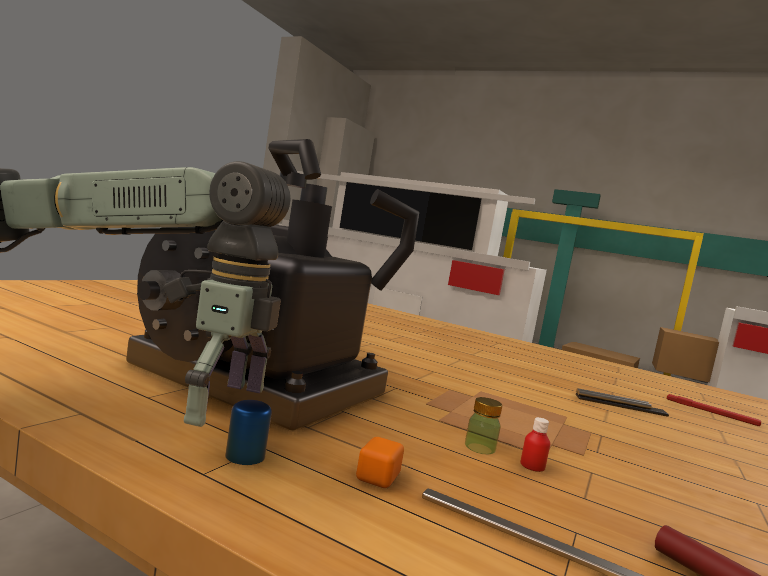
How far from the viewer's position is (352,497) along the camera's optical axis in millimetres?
573

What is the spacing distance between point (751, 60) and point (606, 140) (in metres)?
1.236

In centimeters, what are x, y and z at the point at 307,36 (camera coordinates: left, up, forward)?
(81.1, 266.6, 538.0)

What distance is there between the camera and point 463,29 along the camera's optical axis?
455.6cm

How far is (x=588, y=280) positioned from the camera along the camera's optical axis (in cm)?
506.1

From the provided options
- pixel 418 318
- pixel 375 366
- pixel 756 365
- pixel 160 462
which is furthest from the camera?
pixel 756 365

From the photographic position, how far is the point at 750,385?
10.753 feet

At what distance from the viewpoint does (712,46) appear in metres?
4.085

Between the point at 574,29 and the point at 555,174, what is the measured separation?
140.3 cm

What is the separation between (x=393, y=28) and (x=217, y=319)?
4931mm

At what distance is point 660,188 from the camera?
4761mm

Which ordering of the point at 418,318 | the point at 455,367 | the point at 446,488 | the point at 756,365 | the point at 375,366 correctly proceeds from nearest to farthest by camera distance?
the point at 446,488
the point at 375,366
the point at 455,367
the point at 418,318
the point at 756,365

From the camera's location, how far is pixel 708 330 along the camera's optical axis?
4606 millimetres

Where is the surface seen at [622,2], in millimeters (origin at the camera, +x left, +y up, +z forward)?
(-1717, 2056, 3654)

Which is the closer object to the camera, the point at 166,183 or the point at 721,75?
the point at 166,183

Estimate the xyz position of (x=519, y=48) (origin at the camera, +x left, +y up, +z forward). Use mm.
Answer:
(-1272, 2248, 4764)

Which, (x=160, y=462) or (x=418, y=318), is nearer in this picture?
(x=160, y=462)

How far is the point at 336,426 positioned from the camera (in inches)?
30.26

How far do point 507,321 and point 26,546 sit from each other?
2.807 meters

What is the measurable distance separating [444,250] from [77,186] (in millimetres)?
3168

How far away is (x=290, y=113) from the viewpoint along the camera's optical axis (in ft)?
16.304

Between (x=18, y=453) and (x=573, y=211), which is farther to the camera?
(x=573, y=211)

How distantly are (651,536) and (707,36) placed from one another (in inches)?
180.39
